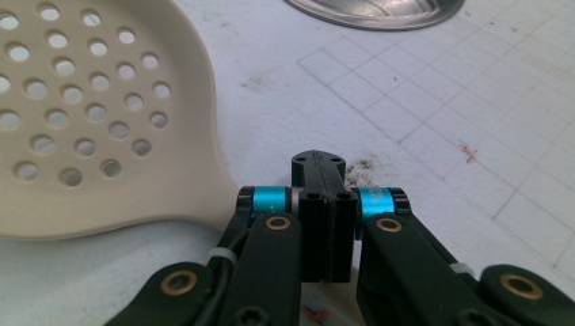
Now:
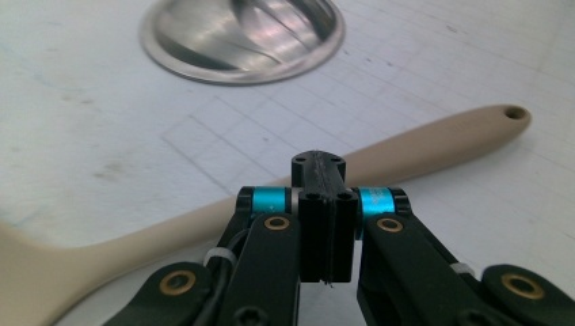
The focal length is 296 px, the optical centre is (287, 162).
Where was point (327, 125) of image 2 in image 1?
[454, 75]
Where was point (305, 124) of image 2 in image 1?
[432, 71]
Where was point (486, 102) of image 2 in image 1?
out of view
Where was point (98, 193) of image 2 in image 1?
[245, 99]
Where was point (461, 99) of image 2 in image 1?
out of view
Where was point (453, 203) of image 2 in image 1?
out of view
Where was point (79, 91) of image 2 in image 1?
[216, 15]
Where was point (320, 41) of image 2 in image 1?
[442, 0]
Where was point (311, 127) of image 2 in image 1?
[438, 74]
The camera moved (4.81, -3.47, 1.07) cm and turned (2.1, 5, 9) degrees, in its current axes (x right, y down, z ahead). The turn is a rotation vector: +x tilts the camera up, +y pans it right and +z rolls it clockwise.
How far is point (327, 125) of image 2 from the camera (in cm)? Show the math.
Same point in image 1: (454, 75)
Lens distortion: small
With the camera's turn undone = (454, 75) rotated by (-2.1, -5, -9) degrees = (406, 68)
Parallax in x = 406 - 327 = 79 px
Pixels from centre = 406 - 287 = 119 px
Depth = (focal length × move right - pixels from centre × move ahead) / parallax = (296 × 4.81 - 119 × 1.07) / 79 = (1423.76 - 127.33) / 79 = 1296.43 / 79 = 16.4 cm
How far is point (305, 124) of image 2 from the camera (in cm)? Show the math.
Same point in image 1: (432, 71)
Lens distortion: small
With the camera's turn undone = (432, 71) rotated by (-2.1, -5, -9) degrees = (386, 67)
Parallax in x = 386 - 305 = 81 px
Pixels from centre = 386 - 287 = 99 px
Depth = (focal length × move right - pixels from centre × move ahead) / parallax = (296 × 4.81 - 99 × 1.07) / 81 = (1423.76 - 105.93) / 81 = 1317.83 / 81 = 16.3 cm
